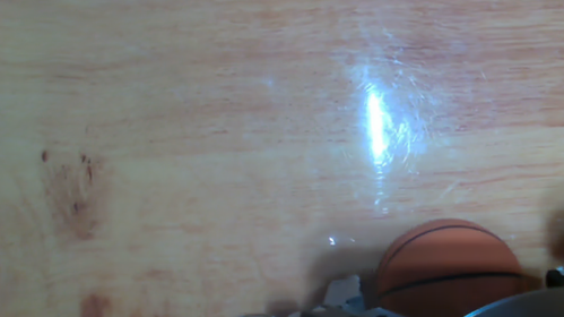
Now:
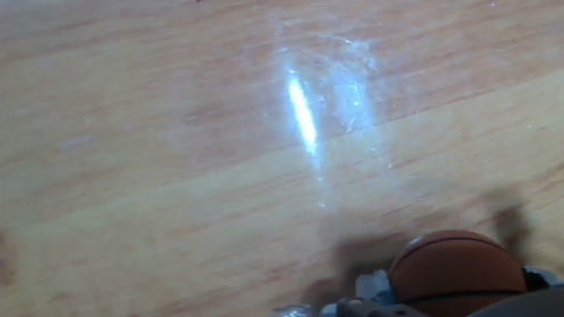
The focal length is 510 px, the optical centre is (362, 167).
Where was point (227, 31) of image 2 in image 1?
out of view
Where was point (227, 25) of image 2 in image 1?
out of view
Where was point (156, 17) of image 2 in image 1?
out of view
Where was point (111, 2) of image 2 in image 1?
out of view
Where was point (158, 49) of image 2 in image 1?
out of view
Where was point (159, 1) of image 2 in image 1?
out of view
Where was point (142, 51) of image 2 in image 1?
out of view
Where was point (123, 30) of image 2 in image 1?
out of view
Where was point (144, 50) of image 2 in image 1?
out of view
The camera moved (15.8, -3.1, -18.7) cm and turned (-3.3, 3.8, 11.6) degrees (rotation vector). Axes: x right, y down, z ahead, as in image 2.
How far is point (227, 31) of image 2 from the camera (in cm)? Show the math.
Same point in image 1: out of view, so can't triangulate
Depth by eye ≈ 26.9 cm
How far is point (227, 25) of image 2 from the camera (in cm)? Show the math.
Same point in image 1: out of view, so can't triangulate
Depth by eye ≈ 26.9 cm
